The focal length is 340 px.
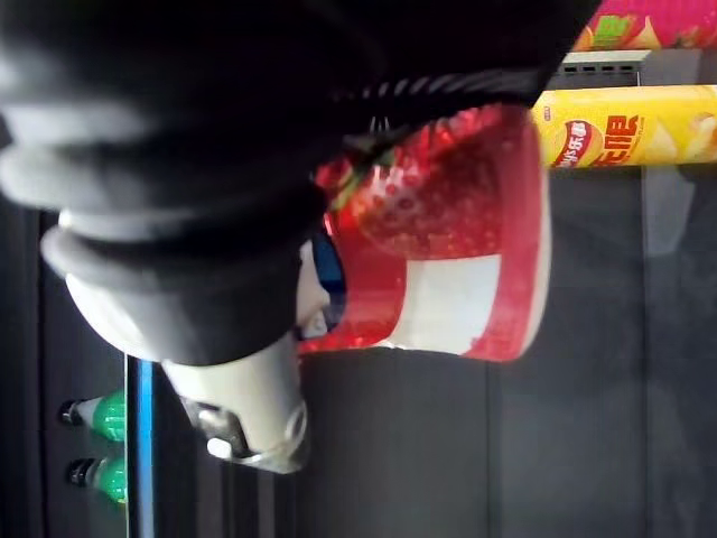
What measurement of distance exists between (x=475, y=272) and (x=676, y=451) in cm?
43.8

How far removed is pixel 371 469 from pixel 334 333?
393 mm

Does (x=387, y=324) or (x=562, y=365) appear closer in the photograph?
(x=387, y=324)

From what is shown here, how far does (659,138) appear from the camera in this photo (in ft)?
0.85

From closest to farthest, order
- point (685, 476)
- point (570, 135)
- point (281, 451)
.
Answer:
point (281, 451) → point (570, 135) → point (685, 476)

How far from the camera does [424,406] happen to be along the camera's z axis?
0.41 metres

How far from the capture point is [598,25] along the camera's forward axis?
267 millimetres

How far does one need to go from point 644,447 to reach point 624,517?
0.268 ft

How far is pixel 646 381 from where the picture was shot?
0.38m

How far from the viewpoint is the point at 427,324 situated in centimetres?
9.5

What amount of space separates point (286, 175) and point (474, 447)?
441mm

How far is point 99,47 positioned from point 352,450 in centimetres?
44.9

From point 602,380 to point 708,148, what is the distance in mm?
249

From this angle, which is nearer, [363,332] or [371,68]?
[371,68]

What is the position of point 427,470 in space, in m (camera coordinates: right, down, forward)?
(0.096, 0.229, 0.413)

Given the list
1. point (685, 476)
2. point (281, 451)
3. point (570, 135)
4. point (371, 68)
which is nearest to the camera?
point (371, 68)

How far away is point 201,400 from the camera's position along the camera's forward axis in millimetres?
73

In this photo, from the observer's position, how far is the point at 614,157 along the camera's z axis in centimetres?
27.4

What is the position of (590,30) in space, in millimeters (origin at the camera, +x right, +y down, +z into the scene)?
(196, -202, 270)

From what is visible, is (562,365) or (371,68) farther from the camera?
(562,365)

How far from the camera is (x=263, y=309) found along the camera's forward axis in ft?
0.21

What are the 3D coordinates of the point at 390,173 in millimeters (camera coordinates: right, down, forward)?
(10, -27, 85)

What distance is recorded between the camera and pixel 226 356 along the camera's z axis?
0.218 feet
